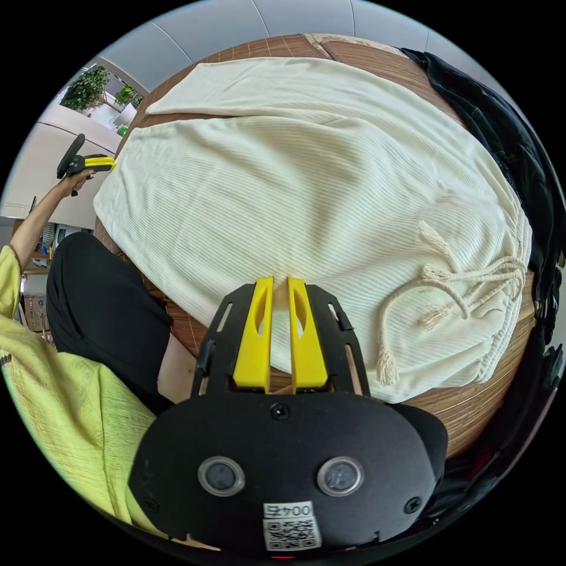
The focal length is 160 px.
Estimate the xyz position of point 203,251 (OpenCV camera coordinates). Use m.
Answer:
(-0.089, -0.039, 0.165)

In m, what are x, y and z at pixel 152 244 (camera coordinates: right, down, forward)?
(-0.180, -0.058, 0.179)

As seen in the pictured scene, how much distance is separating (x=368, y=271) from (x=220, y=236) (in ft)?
0.478

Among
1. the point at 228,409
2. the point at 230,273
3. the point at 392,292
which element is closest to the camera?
the point at 228,409

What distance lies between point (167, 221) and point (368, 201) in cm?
23.2

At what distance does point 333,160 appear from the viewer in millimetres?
117

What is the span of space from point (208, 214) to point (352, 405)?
7.81 inches

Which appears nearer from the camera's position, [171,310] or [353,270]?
[353,270]

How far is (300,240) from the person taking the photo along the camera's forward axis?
144 mm

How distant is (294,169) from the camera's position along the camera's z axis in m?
0.135

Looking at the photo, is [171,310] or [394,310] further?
[171,310]

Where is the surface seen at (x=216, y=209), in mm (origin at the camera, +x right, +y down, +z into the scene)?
(-74, -85, 158)

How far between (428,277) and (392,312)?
0.044 m

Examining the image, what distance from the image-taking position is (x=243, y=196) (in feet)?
0.495

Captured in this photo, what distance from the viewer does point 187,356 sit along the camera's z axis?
19.2 cm

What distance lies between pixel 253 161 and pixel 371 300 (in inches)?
7.18

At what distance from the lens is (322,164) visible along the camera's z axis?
12.3 centimetres

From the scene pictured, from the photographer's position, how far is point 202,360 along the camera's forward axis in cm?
6.5

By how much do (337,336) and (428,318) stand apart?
0.378 ft

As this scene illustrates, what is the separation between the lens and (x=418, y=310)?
12.0 centimetres

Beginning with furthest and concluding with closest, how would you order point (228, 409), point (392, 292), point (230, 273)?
point (230, 273) > point (392, 292) > point (228, 409)

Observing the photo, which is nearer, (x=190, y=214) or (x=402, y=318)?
(x=402, y=318)

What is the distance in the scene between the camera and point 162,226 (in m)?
0.174
